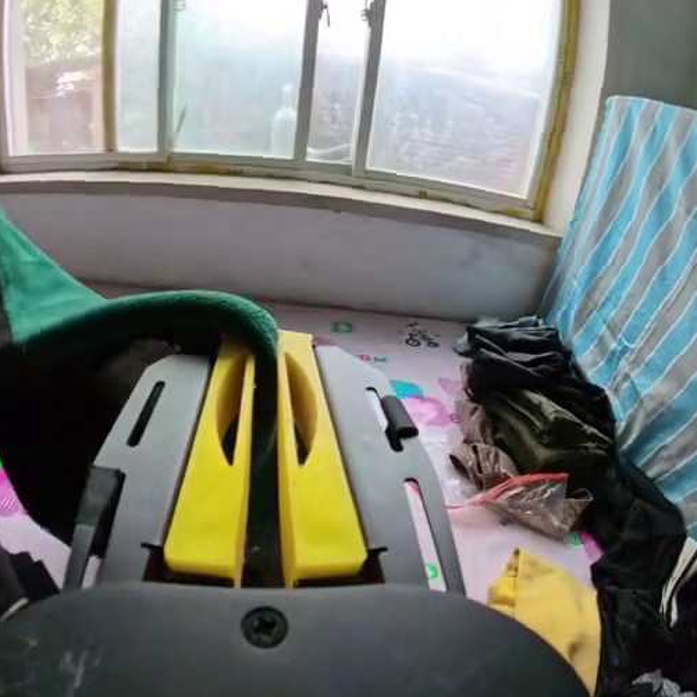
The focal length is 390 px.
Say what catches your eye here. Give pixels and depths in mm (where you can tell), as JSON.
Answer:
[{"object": "pink patterned mat", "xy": [415, 351], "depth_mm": 1273}, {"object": "green sweater", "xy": [56, 305]}]

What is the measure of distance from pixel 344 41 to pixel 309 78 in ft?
0.601

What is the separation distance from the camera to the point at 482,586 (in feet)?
2.112

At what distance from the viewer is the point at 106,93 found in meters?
1.021

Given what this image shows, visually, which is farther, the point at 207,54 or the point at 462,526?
the point at 207,54

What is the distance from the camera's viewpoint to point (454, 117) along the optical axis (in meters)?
1.278

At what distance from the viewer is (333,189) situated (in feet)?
4.054

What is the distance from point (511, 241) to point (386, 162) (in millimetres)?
535

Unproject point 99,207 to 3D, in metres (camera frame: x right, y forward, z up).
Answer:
(-0.831, 1.080, 0.481)

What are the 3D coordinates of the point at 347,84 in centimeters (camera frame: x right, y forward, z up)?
(3.4, 116.5, 90.3)

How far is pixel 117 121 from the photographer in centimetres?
109.7

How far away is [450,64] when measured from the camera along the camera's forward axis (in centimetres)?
116.7

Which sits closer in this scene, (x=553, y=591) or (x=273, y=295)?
(x=553, y=591)

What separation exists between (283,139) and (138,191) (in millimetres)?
541

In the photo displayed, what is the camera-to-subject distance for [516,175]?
4.694 ft

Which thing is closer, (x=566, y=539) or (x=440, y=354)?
(x=566, y=539)

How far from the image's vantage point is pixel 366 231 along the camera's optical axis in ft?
4.129

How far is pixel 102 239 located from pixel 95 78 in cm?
62.8
